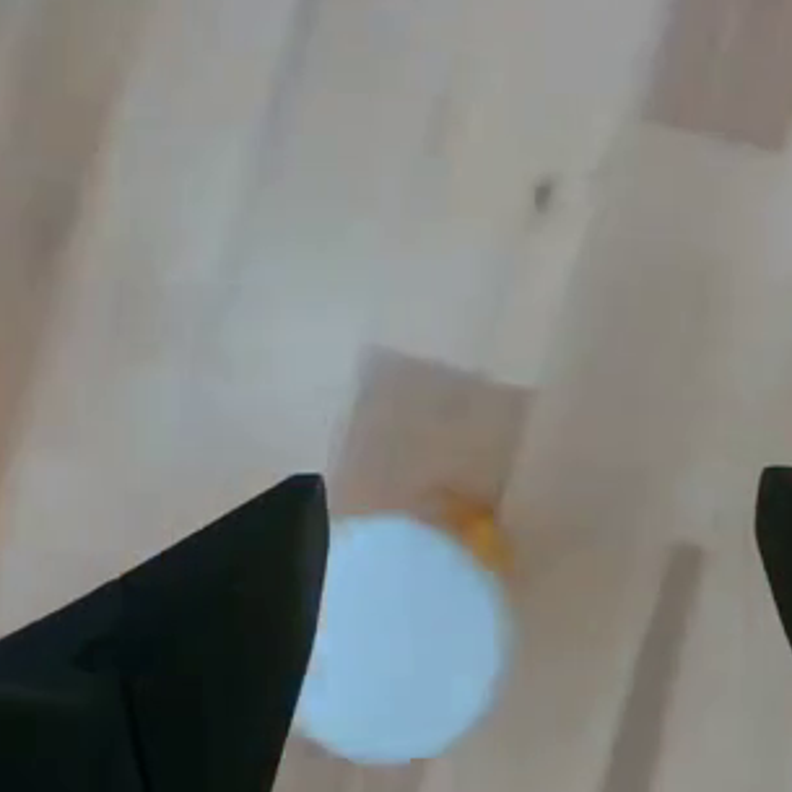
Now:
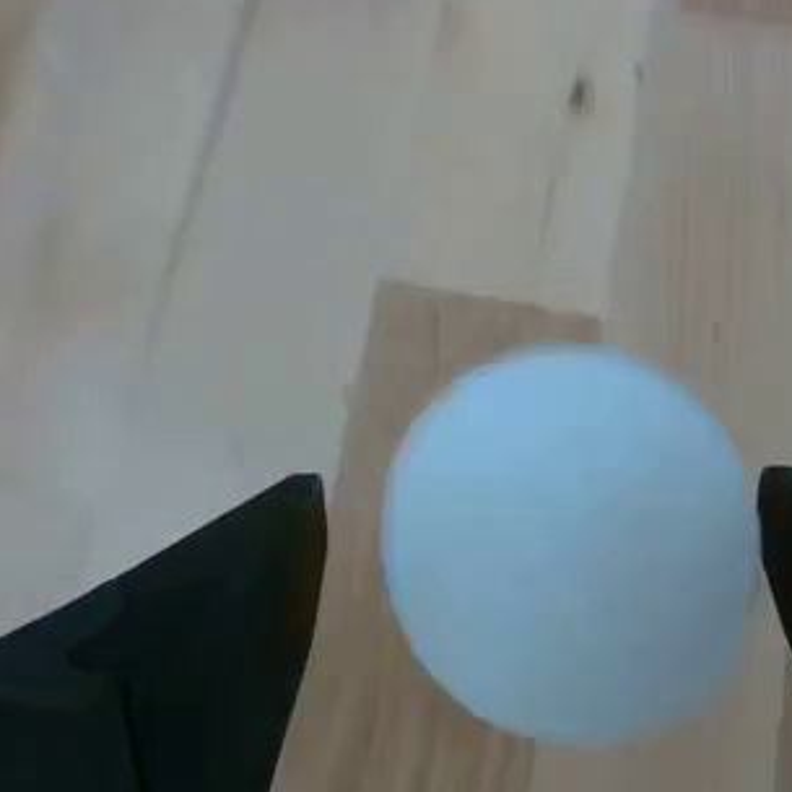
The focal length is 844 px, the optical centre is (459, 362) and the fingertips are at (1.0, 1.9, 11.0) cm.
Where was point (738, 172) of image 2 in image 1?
[668, 276]
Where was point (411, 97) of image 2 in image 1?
[403, 190]
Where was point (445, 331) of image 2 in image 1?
[411, 391]
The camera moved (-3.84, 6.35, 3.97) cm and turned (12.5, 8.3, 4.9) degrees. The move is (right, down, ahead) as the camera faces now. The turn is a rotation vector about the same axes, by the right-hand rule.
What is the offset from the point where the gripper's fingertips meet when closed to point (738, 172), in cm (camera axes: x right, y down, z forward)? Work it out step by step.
Same point in image 1: (668, 276)
Lens distortion: small
Without the rotation = (668, 276) rotated by (-12.5, -8.3, -4.9) degrees = (541, 449)
Disparity in y = 449 - 172 = 277 px
Pixels from centre = 449 - 362 = 87 px
Depth = (focal length * move down - pixels from centre * move ahead) / disparity = (844 * 6.35 - 87 * 3.97) / 277 = (5359.4 - 345.39) / 277 = 5014.01 / 277 = 18.1 cm
Right of the camera = (x - centre x) * depth / focal length = (738 - 459) * 18.1 / 844 = 6.0 cm
Down from the camera = (y - centre y) * depth / focal length = (172 - 362) * 18.1 / 844 = -4.1 cm
From the fingertips = (right, down, depth) - fingertips = (6.0, -4.1, 18.1) - (1.0, 1.9, 11.0) = (5.0, -6.0, 7.1) cm
Between the fingers? no
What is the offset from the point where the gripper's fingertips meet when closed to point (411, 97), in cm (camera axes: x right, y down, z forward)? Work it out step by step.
Same point in image 1: (403, 190)
Lens distortion: small
Without the rotation = (403, 190) rotated by (-12.5, -8.3, -4.9) degrees = (273, 386)
Disparity in y = 386 - 97 = 289 px
Pixels from centre = 386 - 362 = 24 px
Depth = (focal length * move down - pixels from centre * move ahead) / disparity = (844 * 6.35 - 24 * 3.97) / 289 = (5359.4 - 95.28) / 289 = 5264.12 / 289 = 18.2 cm
Right of the camera = (x - centre x) * depth / focal length = (411 - 459) * 18.2 / 844 = -1.0 cm
Down from the camera = (y - centre y) * depth / focal length = (97 - 362) * 18.2 / 844 = -5.7 cm
From the fingertips = (right, down, depth) - fingertips = (-1.0, -5.7, 18.2) - (1.0, 1.9, 11.0) = (-2.0, -7.6, 7.2) cm
Between the fingers? no
